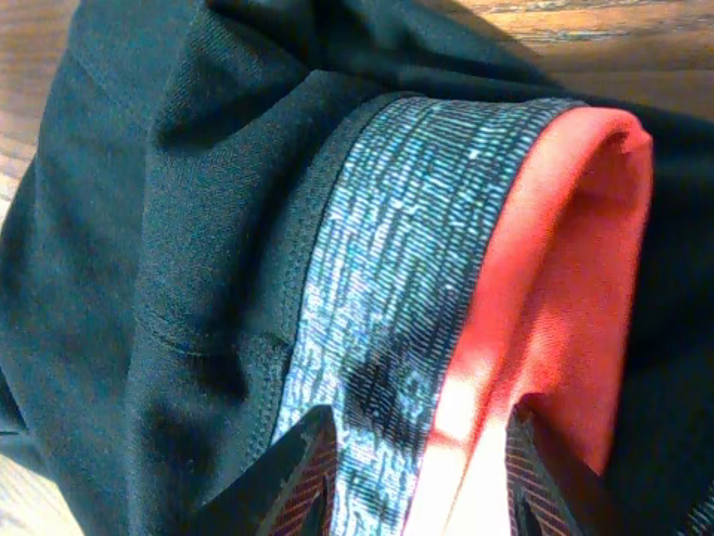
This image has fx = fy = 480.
how far till the fingertips are even with the black garment at (x=213, y=103)
5.1 cm
Based on the wrist camera, what up or down move of the end effector aligns it with the black garment at (x=213, y=103)?
up 5.8 cm
Q: lateral offset of the black garment at (x=213, y=103) from the end effector's fingertips.
left 5.1 cm
